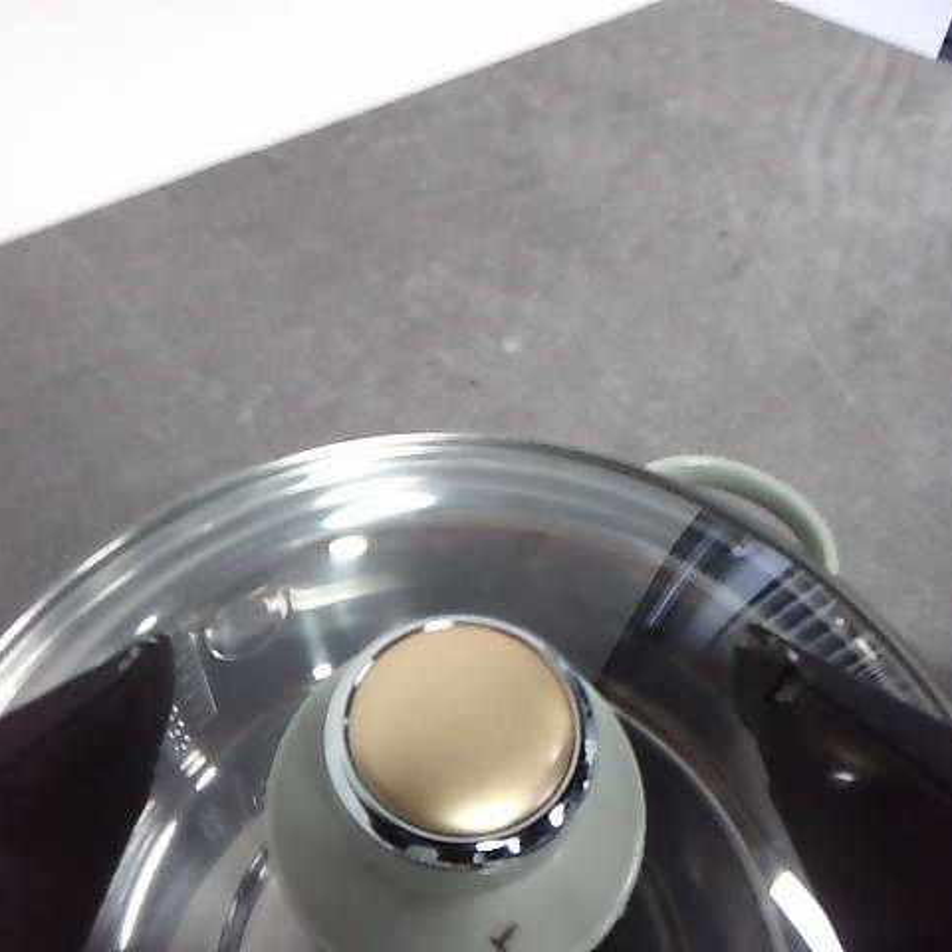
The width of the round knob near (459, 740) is 4.0 centimeters.
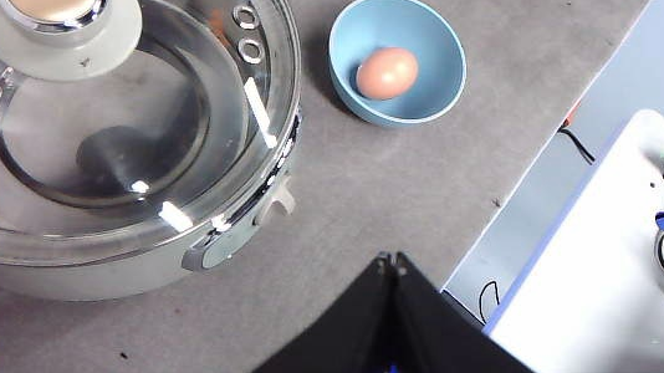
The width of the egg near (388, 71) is 5.3 centimeters.
